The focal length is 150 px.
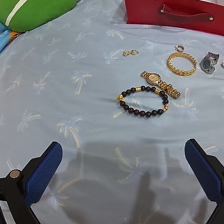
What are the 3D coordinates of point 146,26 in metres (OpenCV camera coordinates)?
(0.088, -0.217, 0.333)

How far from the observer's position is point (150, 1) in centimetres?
28.1

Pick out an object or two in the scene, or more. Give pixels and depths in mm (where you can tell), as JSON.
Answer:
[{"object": "green plush cushion", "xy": [36, 1], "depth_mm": 417}, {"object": "gold chain bracelet", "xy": [182, 64]}, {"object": "gold watch", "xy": [159, 83], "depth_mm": 224}, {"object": "light blue sheet", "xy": [36, 95], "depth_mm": 258}, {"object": "silver watch", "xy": [209, 62], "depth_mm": 217}, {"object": "open red box", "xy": [183, 10], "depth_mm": 271}]

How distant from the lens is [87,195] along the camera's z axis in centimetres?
15.8

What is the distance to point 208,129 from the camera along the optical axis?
173 mm

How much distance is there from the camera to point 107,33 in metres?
0.338

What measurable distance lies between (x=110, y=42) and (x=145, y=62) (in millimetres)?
103

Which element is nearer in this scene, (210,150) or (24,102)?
(210,150)

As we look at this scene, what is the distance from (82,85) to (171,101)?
147 mm

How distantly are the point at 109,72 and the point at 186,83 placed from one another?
13.4 centimetres

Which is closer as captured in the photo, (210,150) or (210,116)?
(210,150)

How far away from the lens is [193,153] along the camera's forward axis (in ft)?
0.305

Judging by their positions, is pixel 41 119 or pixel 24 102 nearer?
pixel 41 119

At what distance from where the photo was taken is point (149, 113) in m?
0.197

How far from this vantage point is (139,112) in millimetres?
203

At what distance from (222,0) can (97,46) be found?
1.570 feet

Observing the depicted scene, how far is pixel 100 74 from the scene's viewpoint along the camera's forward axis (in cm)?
25.9

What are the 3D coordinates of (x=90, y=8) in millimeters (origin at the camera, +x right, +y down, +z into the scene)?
(-86, -376, 449)
